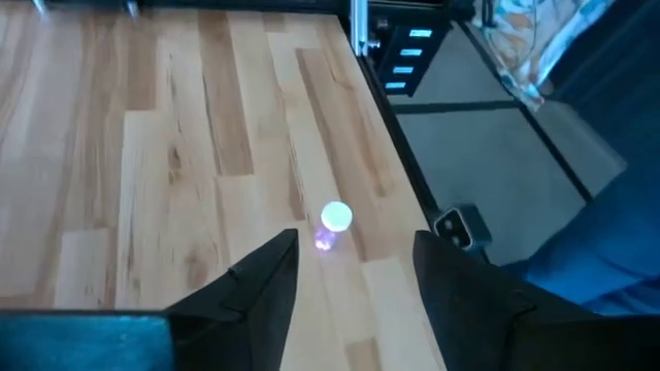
Query: By how much, and which way, is the white cap off to the side of the gripper?
Result: left 0.008 m
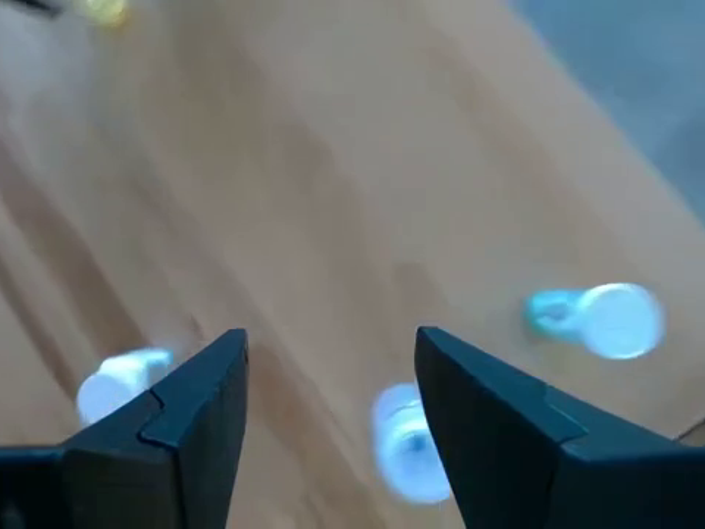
Query: By how much, and which way, is the white cap located at (619,307) off to the side of the gripper?
1: right 0.104 m
2: left 0.104 m
Result: 1
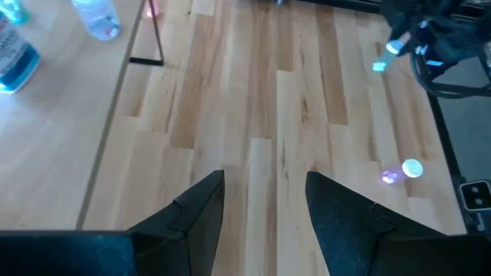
Query: By how much, and which way, is the white cap located at (413,169) off to the side of the gripper?
1: right 0.229 m
2: left 0.229 m
Result: 1
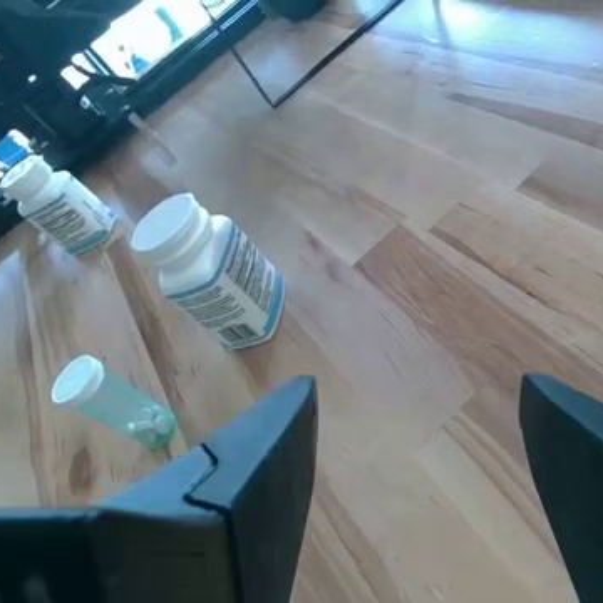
Query: By how much, and which way, is the ribbed white cap located at (166,226) off to the side of the gripper?
1: left 0.115 m
2: right 0.115 m
Result: 1
